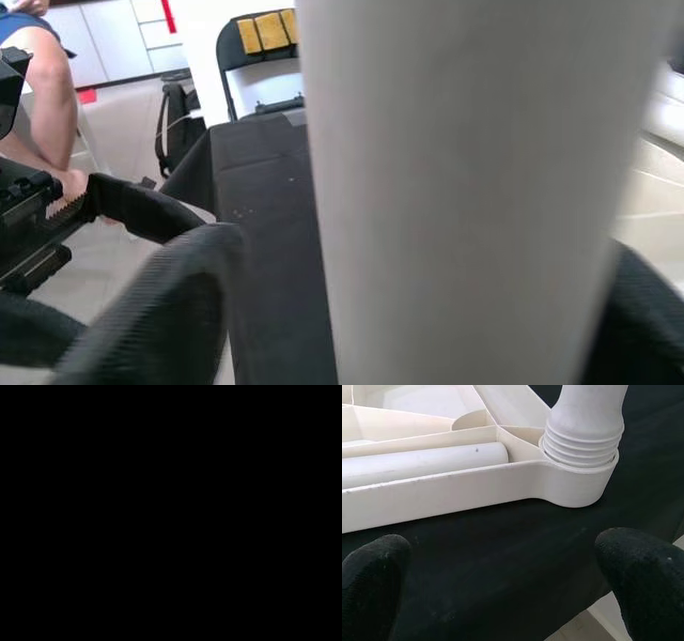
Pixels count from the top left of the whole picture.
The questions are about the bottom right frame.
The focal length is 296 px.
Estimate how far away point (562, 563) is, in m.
0.187
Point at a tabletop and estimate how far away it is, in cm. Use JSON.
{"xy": [432, 485], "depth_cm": 17.3}
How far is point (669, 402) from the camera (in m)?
0.332
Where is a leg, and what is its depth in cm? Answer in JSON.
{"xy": [586, 425], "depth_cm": 16.8}
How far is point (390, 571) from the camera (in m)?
0.081
